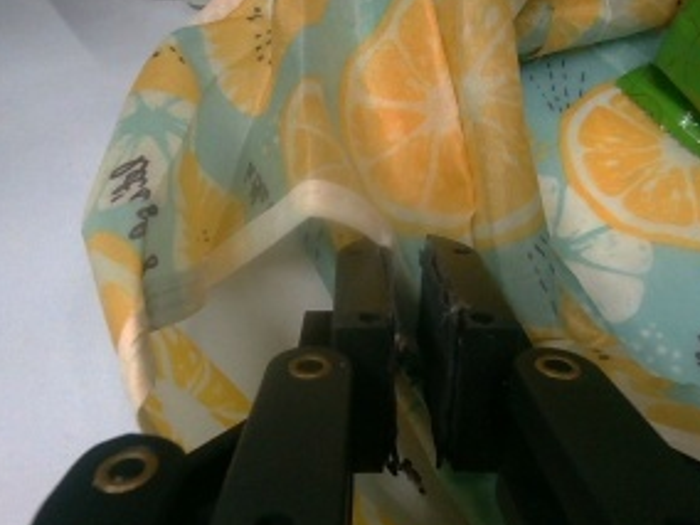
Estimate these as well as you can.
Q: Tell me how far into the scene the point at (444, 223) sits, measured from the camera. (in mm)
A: 94 millimeters.
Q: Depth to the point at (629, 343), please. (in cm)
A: 10.4 centimeters.
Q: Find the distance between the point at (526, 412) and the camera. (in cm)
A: 6.2 centimeters.
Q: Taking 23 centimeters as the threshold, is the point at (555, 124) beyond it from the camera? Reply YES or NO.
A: NO.
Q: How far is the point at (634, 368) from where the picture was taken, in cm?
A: 9.5 centimeters.
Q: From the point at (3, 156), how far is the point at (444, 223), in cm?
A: 12.2 centimeters.
